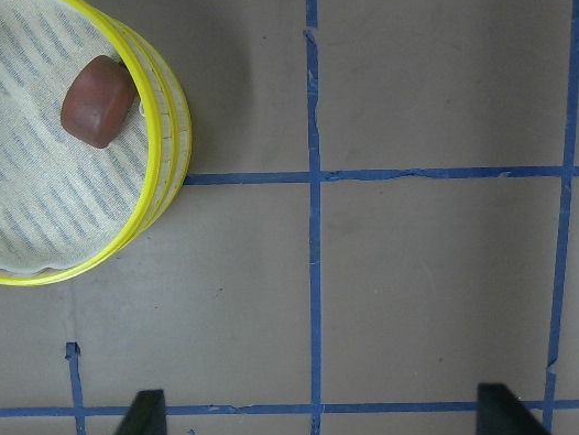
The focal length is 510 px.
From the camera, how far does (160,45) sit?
1.508 feet

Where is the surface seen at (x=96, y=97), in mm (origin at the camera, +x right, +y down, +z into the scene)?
(-140, -87, 368)

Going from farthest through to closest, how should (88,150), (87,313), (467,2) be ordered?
(87,313)
(467,2)
(88,150)

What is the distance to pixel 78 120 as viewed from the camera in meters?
0.37

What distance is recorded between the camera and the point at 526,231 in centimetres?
49.1

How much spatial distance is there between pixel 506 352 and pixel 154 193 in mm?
378

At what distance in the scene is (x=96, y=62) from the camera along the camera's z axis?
37.2 cm

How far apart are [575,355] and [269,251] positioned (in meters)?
0.32

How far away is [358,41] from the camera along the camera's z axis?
459mm

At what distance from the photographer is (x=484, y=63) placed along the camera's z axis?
0.46 metres

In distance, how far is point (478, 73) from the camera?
46.5cm

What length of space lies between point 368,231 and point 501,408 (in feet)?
1.19

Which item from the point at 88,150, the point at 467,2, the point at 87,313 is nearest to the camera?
the point at 88,150

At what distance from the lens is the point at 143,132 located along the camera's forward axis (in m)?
0.39

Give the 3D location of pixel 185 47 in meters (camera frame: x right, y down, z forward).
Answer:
(-0.094, -0.153, 0.460)

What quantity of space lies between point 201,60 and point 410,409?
0.40m

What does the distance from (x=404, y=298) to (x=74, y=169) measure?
32.2 centimetres

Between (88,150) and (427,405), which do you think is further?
(427,405)

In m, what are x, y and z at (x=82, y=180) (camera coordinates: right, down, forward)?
(-0.162, -0.029, 0.396)

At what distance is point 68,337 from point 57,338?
0.037ft

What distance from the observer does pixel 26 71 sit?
0.38m

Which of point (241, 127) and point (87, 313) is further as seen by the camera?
point (87, 313)
